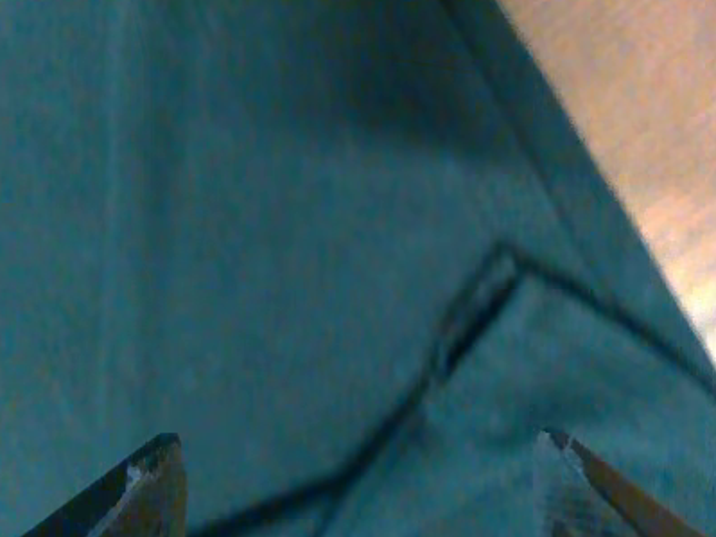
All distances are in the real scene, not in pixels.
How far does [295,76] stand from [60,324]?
5.03 inches

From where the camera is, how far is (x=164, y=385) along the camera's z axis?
0.213m

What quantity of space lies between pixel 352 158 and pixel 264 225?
3.7 cm

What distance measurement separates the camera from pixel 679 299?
173mm

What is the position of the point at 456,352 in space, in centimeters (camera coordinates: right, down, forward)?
(3.2, 2.7, 18.9)

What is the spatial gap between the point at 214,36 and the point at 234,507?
166mm

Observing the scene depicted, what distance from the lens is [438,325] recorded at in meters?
0.189

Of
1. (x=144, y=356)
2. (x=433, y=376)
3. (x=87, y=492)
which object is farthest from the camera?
(x=144, y=356)

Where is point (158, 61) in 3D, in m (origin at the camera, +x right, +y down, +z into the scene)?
(-0.067, -0.070, 0.196)

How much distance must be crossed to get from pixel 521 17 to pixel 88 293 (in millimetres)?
175

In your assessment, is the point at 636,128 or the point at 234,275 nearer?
the point at 636,128

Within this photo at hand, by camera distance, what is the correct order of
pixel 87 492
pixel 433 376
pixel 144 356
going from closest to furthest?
1. pixel 87 492
2. pixel 433 376
3. pixel 144 356

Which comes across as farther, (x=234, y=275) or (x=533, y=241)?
(x=234, y=275)

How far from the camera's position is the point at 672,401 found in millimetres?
178

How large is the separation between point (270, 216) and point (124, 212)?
0.179 ft

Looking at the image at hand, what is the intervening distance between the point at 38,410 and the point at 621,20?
0.803 ft

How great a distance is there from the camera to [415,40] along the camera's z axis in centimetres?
17.8

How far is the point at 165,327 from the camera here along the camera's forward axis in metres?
0.209

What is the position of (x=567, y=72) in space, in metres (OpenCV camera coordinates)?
(0.062, -0.058, 0.171)

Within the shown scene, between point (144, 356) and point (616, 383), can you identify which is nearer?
point (616, 383)

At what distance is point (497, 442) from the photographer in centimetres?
19.0

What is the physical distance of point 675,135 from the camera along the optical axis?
168 millimetres

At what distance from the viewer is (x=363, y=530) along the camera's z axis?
0.205 metres
